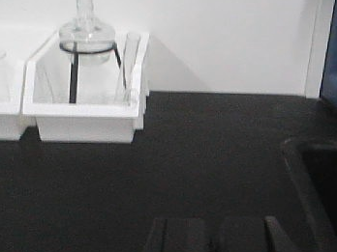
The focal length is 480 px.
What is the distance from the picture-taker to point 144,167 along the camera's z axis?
0.64m

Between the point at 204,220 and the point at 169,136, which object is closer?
the point at 204,220

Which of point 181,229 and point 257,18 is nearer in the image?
point 181,229

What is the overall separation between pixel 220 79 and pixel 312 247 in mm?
441

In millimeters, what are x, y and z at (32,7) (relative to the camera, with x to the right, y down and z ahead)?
(-226, -200, 831)

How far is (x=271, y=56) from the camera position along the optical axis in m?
0.85

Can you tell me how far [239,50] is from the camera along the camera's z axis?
848 mm

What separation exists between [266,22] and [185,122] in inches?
9.22

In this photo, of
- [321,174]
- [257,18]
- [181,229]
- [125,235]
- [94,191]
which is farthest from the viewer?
[257,18]

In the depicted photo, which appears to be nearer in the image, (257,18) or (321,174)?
(321,174)

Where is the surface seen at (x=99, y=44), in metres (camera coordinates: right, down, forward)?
(-0.096, -0.114, 0.683)

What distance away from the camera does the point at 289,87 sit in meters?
0.87

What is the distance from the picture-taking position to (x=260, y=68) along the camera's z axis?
861 mm

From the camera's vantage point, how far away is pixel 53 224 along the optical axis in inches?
21.07

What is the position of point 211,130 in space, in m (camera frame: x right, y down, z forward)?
(0.067, 0.008, 0.737)

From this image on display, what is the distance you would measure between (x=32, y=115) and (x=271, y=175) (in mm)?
328

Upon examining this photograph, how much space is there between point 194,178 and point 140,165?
0.252ft

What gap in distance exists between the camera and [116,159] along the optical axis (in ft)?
2.15

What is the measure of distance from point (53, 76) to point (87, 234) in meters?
0.31

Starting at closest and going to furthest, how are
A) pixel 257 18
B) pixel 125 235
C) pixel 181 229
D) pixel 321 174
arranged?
pixel 181 229, pixel 125 235, pixel 321 174, pixel 257 18

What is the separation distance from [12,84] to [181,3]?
0.31 m

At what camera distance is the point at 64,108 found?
0.66 metres

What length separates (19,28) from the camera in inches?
33.23
